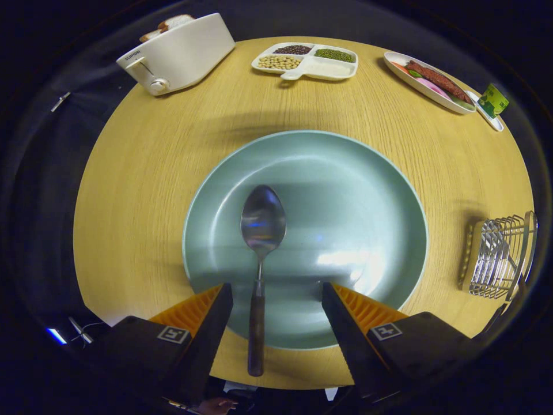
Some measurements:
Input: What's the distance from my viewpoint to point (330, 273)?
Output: Depth: 144 mm.
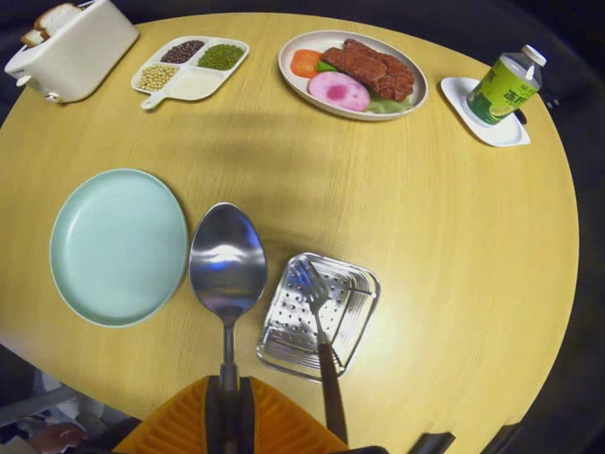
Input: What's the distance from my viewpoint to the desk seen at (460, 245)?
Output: Depth: 318 mm.
